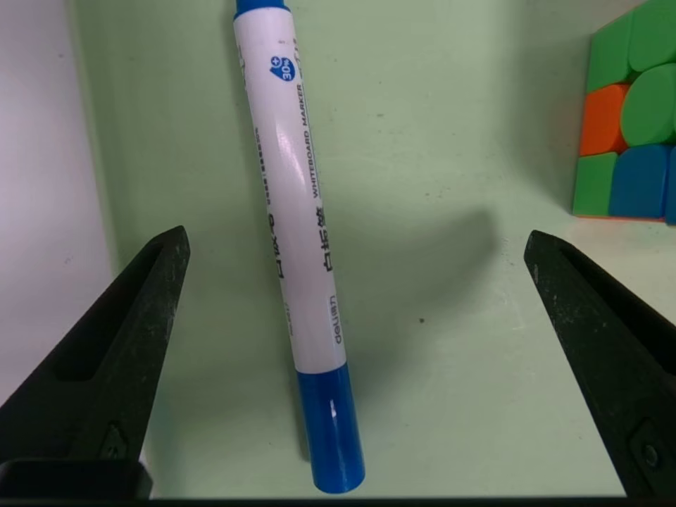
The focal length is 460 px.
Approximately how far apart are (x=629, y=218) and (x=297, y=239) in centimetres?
8.6

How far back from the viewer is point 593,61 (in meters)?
0.14

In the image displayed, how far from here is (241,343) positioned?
0.471ft

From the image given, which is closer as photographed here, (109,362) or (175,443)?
(109,362)

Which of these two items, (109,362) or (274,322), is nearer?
(109,362)

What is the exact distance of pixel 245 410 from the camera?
0.15m

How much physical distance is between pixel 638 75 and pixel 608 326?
73 mm

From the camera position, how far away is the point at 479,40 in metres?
0.14

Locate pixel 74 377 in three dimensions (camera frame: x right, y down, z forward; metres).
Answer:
(-0.044, 0.021, 0.073)

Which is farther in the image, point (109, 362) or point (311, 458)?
point (311, 458)

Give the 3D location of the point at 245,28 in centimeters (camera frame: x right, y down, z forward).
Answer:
(-2.5, -6.0, 12.0)

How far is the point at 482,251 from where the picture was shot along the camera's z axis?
145mm

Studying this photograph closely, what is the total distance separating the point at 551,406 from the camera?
152 millimetres

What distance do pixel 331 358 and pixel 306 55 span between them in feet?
0.29

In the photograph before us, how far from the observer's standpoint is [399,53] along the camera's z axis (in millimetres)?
137

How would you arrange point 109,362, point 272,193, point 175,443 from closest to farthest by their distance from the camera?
1. point 109,362
2. point 272,193
3. point 175,443

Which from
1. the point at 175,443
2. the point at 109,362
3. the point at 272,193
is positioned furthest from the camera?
the point at 175,443

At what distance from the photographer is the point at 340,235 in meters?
0.14

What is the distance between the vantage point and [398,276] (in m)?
0.14

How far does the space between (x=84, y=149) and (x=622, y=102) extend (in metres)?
0.15

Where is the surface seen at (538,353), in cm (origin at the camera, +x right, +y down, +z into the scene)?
(6.5, 3.3, 15.0)

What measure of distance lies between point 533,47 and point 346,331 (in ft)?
0.34

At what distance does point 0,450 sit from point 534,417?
14.7cm
